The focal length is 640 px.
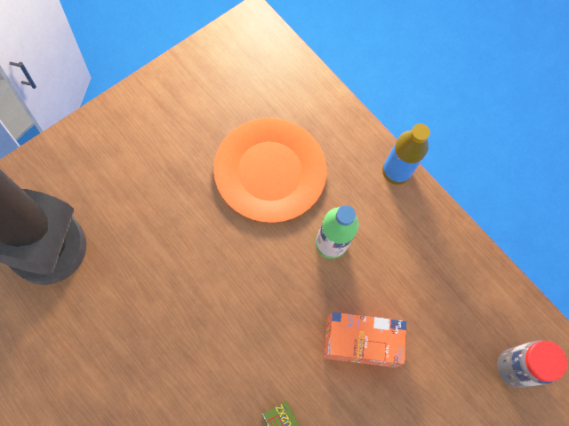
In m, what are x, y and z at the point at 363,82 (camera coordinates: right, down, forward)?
(0.267, -0.442, 2.175)

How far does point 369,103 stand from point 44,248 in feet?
4.59

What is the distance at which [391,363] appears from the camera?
105.0 centimetres

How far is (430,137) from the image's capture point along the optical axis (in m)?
2.13

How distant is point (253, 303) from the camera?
111.6 cm

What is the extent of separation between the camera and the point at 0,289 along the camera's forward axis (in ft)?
3.59

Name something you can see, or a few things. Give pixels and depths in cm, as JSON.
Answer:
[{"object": "plate", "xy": [269, 169], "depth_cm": 119.6}, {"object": "box", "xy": [365, 340], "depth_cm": 104.7}, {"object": "bottle", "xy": [337, 232], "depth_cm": 103.1}]

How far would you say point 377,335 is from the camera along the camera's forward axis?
1051 mm

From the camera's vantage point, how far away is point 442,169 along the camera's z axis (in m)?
2.09

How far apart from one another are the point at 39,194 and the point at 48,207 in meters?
0.02

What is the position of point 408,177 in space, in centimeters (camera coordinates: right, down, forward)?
(23.0, -6.5, 118.8)

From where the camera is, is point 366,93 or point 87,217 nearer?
point 87,217

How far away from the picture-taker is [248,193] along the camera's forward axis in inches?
46.36

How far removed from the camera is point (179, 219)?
1.16m

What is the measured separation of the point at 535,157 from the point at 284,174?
1.26 metres

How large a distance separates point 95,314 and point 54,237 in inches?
6.42

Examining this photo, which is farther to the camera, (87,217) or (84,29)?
(84,29)
